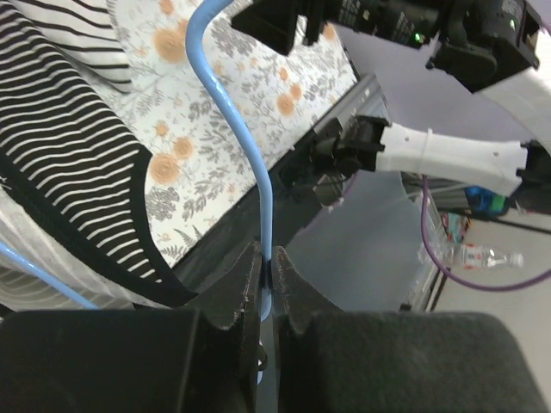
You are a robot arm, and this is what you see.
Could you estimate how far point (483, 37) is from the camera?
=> 11.7 inches
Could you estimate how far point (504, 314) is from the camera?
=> 79.4 inches
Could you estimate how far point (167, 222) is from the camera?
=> 18.0 inches
